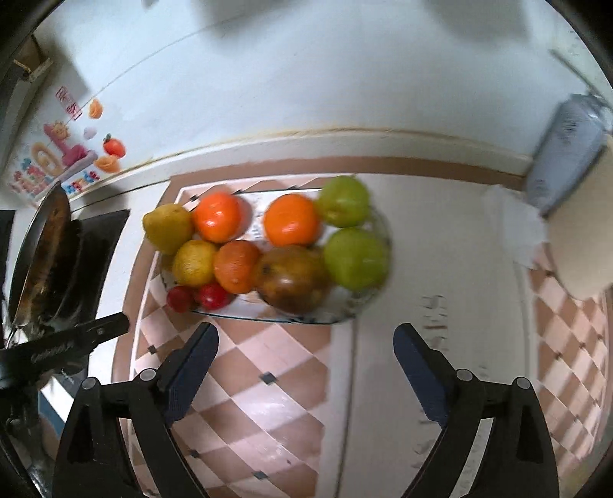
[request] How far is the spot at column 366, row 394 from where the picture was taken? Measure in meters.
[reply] 0.199m.
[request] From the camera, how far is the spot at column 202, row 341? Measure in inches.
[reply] 3.7in.
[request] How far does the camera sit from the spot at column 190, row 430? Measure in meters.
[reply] 0.200m.
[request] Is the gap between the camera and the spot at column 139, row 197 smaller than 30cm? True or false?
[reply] False.
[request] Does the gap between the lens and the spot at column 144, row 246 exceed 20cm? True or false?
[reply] True.
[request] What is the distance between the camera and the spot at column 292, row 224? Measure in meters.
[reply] 0.229m.
